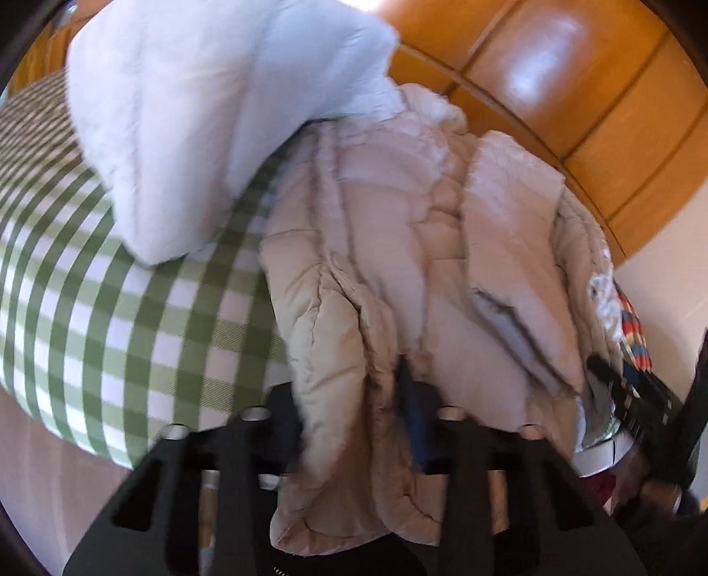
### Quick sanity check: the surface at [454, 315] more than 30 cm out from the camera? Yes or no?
no

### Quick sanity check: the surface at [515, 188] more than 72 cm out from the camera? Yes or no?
no

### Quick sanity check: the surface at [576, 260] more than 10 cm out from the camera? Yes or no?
yes

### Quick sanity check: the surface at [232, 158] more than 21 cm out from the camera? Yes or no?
no

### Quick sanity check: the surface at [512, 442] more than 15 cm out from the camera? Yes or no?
no

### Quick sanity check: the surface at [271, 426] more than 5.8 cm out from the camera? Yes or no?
yes

